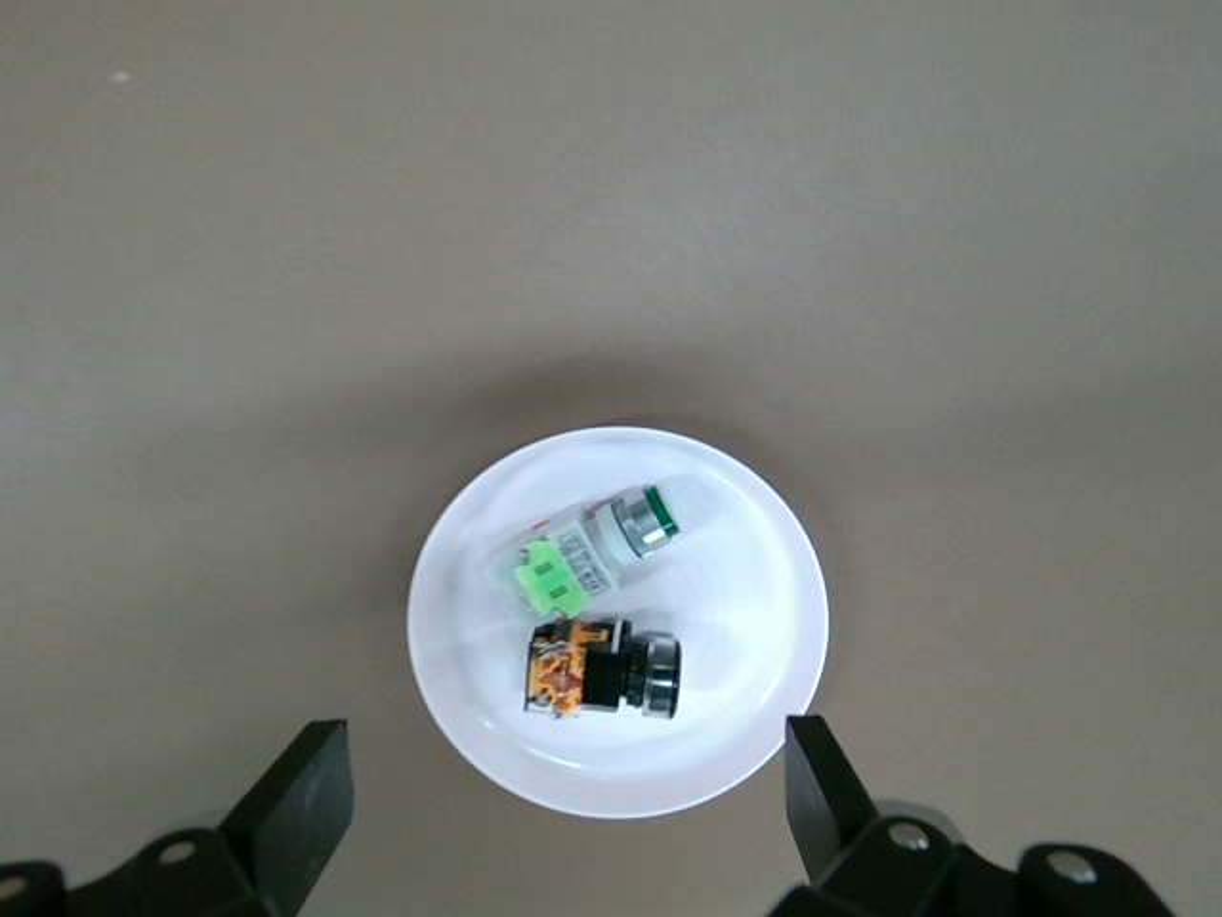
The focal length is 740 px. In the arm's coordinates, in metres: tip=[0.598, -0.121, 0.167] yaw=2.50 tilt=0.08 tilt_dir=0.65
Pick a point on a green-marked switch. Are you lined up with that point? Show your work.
Green-marked switch: at (596, 545)
Spot straight below the gripper: (592, 540)
Gap right in the picture ≈ 0.002 m
Gap up in the picture ≈ -0.002 m
Picture right, in the arm's axes = (cos(yaw), sin(yaw)) = (cos(2.50), sin(2.50)) = (-0.801, 0.598)
Picture up, in the arm's axes = (-sin(yaw), cos(yaw)) = (-0.598, -0.801)
Move = gap right * picture right + gap up * picture up = 0.002 * (-0.801, 0.598) + (-0.002) * (-0.598, -0.801) = (0.000, 0.003) m
Goal = tip + move = (0.598, -0.121) + (0.000, 0.003) = (0.598, -0.118) m
Length of the move = sqrt(0.000^2 + 0.003^2) = 0.003 m
Lined up (within 0.02 m)? 0.003 < 0.02, so yes
